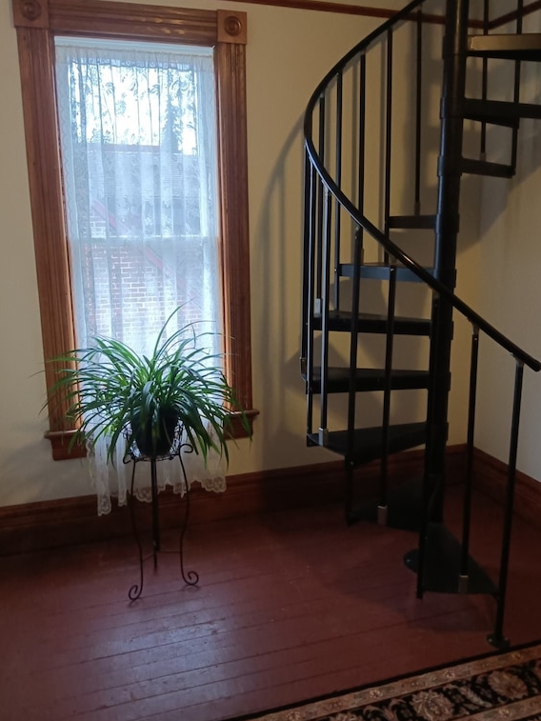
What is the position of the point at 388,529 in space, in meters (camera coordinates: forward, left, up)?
(2.71, -0.55, -0.79)

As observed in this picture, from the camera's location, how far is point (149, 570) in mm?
2429

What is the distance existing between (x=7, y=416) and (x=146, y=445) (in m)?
0.74

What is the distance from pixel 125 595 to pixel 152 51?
218 cm

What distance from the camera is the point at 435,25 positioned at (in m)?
2.72

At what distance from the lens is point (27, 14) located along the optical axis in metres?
2.20

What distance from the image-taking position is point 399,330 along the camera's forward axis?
233 cm

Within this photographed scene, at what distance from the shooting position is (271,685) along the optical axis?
1799mm

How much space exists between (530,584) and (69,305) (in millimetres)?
2190

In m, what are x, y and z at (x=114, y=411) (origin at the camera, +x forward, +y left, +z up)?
(2.27, 0.60, -0.20)

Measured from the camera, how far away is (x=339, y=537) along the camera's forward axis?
266cm

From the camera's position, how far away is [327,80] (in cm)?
236

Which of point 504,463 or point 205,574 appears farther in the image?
point 504,463

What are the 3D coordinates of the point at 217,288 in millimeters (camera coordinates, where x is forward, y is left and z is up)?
(2650, 241, 331)

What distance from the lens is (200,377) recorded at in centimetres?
229

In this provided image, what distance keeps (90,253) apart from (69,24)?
2.90 feet

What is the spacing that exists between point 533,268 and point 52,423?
7.46ft

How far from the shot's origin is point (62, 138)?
2353mm

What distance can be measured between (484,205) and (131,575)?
2435 mm

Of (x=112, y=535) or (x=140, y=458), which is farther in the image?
(x=112, y=535)

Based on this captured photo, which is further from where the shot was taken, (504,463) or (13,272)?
(504,463)
